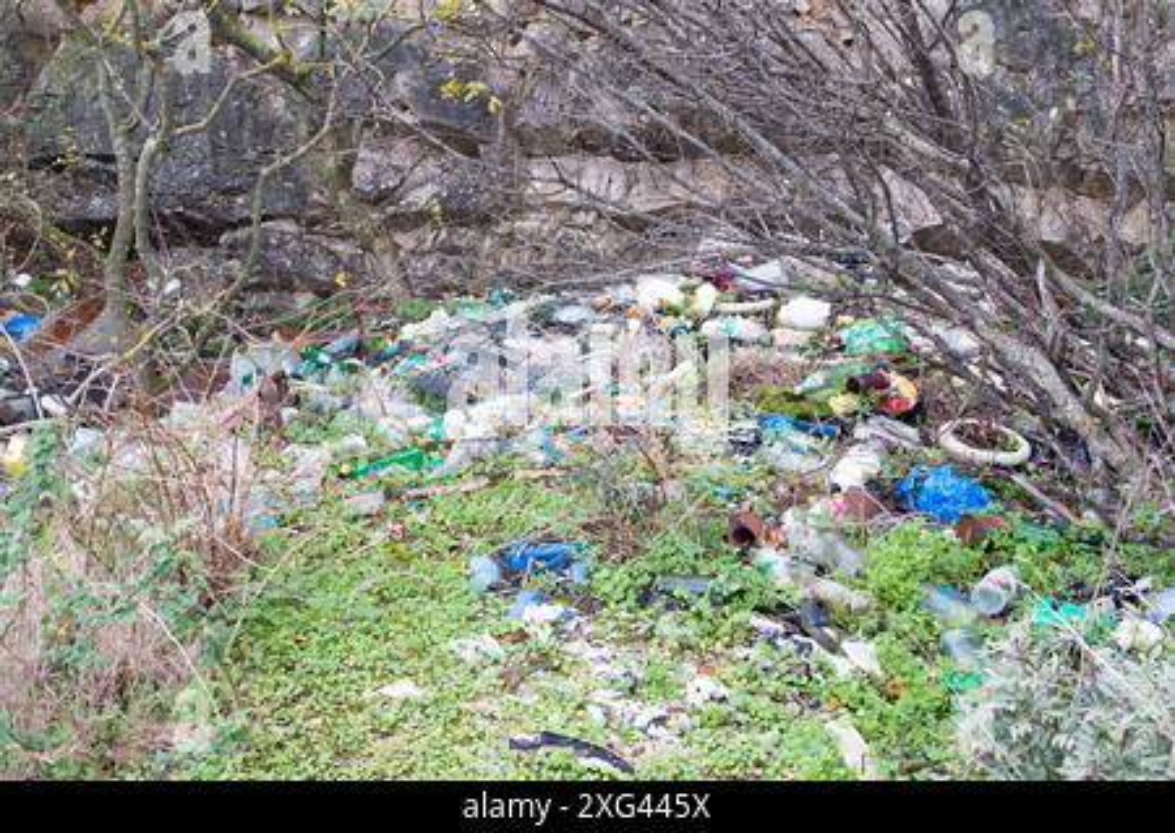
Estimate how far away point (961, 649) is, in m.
2.814
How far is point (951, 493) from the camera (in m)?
3.609
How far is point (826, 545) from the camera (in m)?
3.256
